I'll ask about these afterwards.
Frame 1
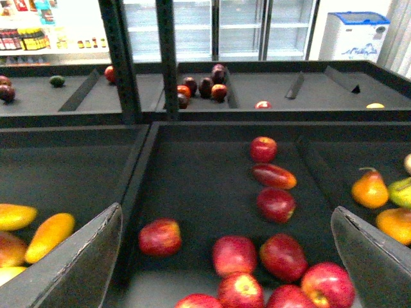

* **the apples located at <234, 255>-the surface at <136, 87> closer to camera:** the apples located at <234, 255>
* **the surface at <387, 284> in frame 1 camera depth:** 3 inches
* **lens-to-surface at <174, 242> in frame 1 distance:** 21 inches
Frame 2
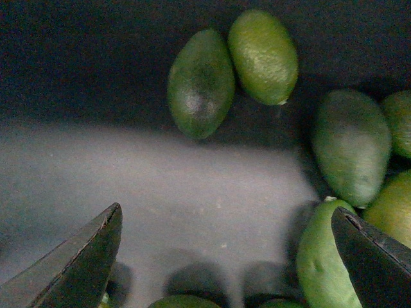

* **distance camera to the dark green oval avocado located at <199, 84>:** 8 inches
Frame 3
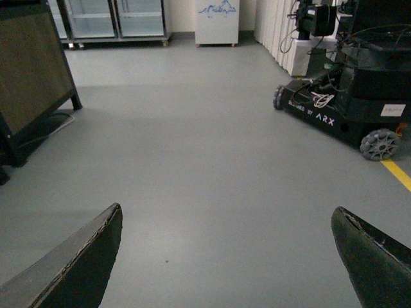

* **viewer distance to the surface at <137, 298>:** 24 inches
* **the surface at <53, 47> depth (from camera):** 54 inches
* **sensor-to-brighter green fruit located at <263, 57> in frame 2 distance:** 8 inches
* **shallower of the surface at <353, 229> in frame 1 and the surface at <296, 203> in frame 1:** the surface at <353, 229> in frame 1
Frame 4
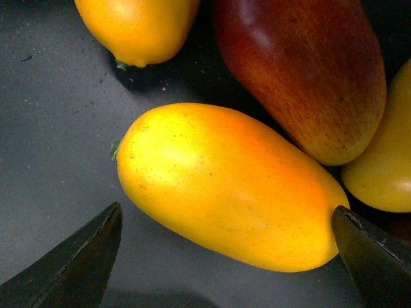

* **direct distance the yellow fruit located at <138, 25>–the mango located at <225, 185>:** 3 inches
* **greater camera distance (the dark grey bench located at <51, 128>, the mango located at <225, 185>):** the dark grey bench
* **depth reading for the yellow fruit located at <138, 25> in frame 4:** 4 inches
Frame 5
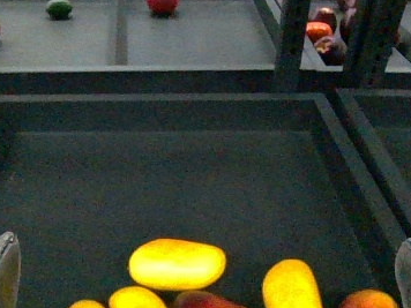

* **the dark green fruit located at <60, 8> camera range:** 56 inches
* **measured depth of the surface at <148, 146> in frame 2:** 10 inches
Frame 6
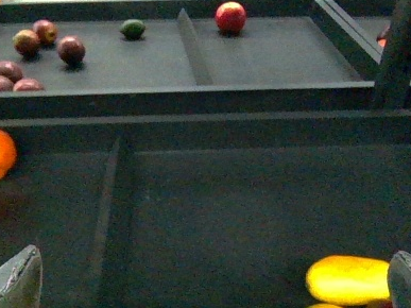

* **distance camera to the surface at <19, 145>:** 31 inches
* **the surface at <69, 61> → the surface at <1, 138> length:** 18 inches
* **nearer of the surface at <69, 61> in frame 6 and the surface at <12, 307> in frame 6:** the surface at <12, 307> in frame 6
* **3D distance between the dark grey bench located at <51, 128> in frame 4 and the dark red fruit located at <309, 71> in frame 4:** 5 inches
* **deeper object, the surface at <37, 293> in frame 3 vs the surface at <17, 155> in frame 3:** the surface at <17, 155> in frame 3
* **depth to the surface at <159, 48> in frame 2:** 10 inches
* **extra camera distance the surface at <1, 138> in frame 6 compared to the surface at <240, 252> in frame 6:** 4 inches
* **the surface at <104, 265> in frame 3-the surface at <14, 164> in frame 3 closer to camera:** the surface at <104, 265> in frame 3
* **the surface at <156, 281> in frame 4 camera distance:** 6 inches
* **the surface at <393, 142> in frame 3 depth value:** 39 inches
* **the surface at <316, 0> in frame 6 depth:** 58 inches
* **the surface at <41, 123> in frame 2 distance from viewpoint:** 10 inches
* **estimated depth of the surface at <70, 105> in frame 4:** 5 inches
